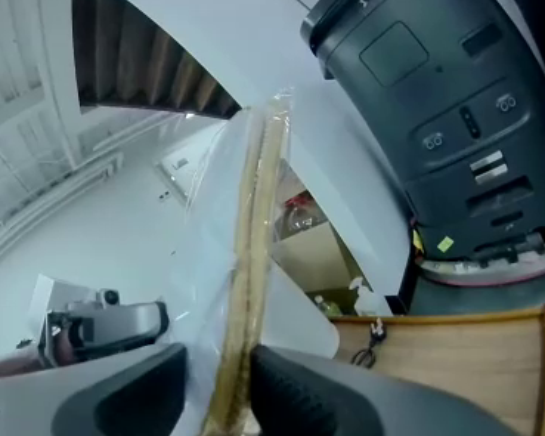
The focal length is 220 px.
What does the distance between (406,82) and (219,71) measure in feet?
1.849

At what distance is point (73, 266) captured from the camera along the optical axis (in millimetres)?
2175

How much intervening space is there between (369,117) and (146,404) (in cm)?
82.8

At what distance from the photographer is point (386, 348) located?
1.236 ft

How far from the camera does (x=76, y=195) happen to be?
93.90 inches

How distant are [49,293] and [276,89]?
805 mm

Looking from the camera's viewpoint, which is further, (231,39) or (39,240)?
(39,240)

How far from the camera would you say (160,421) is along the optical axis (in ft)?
0.223

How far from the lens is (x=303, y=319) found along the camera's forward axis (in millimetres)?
431

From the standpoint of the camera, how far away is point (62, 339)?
12.9 cm

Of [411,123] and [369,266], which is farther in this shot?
[369,266]

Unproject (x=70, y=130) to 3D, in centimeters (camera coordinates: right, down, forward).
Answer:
(-191.7, -93.3, 158.4)

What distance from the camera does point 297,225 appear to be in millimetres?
1378

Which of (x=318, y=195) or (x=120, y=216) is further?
(x=120, y=216)

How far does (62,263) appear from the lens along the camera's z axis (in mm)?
2103

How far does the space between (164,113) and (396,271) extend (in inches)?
129.93

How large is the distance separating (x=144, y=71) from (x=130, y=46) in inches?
13.21

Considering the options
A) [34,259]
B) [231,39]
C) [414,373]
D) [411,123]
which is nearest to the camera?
[414,373]

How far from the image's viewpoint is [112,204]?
8.889ft

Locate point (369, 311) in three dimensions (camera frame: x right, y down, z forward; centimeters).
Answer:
(34.1, 30.6, 71.7)

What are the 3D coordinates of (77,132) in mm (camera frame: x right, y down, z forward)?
(-1925, -951, 1693)

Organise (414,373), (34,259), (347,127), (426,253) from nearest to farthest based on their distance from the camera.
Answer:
1. (414,373)
2. (426,253)
3. (347,127)
4. (34,259)

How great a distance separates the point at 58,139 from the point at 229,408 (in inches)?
119.85
